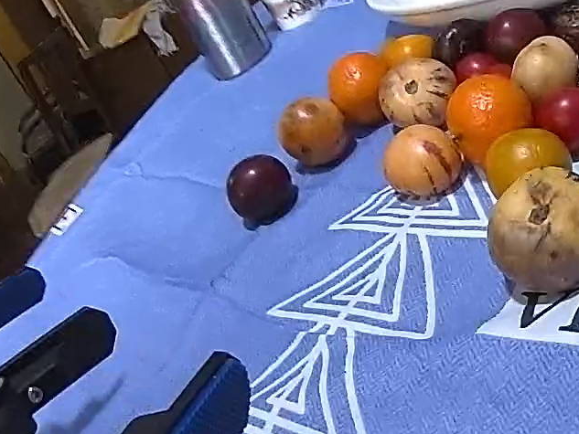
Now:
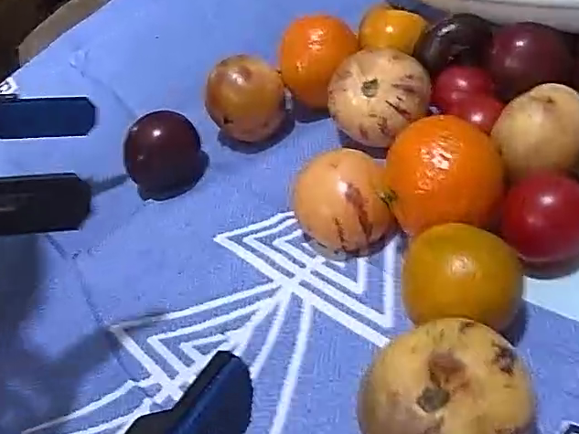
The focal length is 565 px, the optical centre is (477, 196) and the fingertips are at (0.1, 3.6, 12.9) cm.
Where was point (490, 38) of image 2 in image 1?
[483, 31]
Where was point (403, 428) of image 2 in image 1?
[527, 240]
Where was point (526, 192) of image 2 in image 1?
[548, 104]
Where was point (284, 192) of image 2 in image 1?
[374, 174]
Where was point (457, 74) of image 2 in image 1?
[470, 60]
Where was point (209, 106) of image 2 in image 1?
[286, 145]
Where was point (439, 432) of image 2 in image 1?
[550, 232]
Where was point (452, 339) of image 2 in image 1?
[538, 176]
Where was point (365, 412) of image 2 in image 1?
[497, 243]
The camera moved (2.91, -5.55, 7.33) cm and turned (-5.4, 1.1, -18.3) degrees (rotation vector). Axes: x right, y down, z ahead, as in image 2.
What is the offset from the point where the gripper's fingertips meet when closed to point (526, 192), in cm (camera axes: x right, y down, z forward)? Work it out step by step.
Match in image 1: (548, 104)
Lens distortion: small
Without the rotation = (548, 104) rotated by (5.4, -1.1, 18.3) degrees = (573, 75)
Disparity in y = 75 − 192 = -117 px
Pixels from centre = 75 − 196 = -121 px
Depth = (focal length × move down − pixels from centre × move ahead) / disparity = (565 × (-5.55) − (-121) × 7.33) / (-117) = (-3135.75 − (-886.93)) / (-117) = -2248.82 / (-117) = 19.2 cm
Right of the camera = (x − centre x) × depth / focal length = (526 − 477) × 19.2 / 565 = 1.7 cm
Down from the camera = (y − centre y) × depth / focal length = (192 − 196) × 19.2 / 565 = -0.1 cm
From the fingertips = (right, down, depth) − fingertips = (1.7, -0.1, 19.2) − (0.1, 3.6, 12.9) = (1.6, -3.7, 6.3) cm
Would the fingertips close on that exact spot? no
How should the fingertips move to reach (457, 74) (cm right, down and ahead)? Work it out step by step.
Match in image 1: (470, 60)
Lens distortion: small
Without the rotation = (470, 60) rotated by (5.4, -1.1, 18.3) degrees = (512, 6)
Disparity in y = 6 − 74 = -68 px
Pixels from centre = 6 − 196 = -190 px
Depth = (focal length × move down − pixels from centre × move ahead) / disparity = (565 × (-5.55) − (-190) × 7.33) / (-68) = (-3135.75 − (-1392.7)) / (-68) = -1743.05 / (-68) = 25.6 cm
Right of the camera ≈ -0.9 cm
Down from the camera ≈ -5.7 cm
From the fingertips = (right, down, depth) − fingertips = (-0.9, -5.7, 25.6) − (0.1, 3.6, 12.9) = (-1.0, -9.3, 12.7) cm
Would the fingertips close on that exact spot? no
